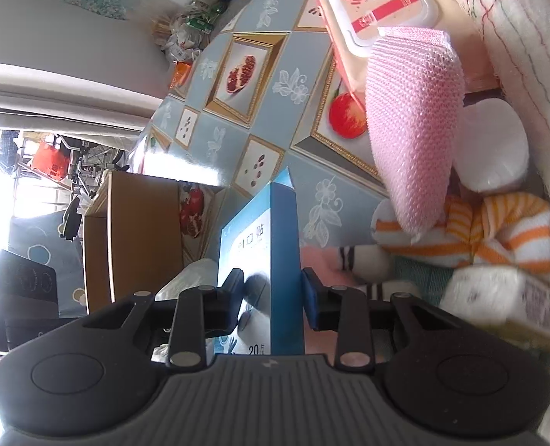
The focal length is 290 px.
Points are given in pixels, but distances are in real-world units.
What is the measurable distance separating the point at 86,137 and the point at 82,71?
519mm

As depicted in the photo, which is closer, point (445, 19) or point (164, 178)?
point (445, 19)

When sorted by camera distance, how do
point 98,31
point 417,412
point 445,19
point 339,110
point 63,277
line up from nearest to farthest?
point 417,412, point 445,19, point 339,110, point 98,31, point 63,277

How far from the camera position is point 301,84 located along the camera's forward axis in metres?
0.266

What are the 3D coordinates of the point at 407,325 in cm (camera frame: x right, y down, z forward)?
(3.6, 2.8, 6.9)

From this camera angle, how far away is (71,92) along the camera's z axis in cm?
128.0

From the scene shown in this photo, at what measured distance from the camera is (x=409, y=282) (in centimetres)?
17.6

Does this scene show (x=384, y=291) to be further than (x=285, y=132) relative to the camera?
No

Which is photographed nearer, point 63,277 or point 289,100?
point 289,100

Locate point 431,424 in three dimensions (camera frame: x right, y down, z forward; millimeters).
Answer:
(28, 37, 37)

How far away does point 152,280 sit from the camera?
39.7 cm

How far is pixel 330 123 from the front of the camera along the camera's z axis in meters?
0.243

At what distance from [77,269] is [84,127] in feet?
5.107

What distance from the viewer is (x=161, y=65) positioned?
1.607 meters

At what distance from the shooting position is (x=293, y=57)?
274mm

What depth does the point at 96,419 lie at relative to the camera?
3.5 centimetres

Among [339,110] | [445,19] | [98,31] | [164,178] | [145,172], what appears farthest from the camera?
[98,31]

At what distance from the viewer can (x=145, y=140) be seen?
1.878 feet

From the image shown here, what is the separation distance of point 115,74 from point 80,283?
2.030 m

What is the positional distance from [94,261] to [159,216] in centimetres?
29.2

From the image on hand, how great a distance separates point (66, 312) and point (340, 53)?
302.9cm

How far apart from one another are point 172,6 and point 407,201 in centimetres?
193.6

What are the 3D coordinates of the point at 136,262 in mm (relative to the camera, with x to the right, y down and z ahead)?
(-203, 60, 386)
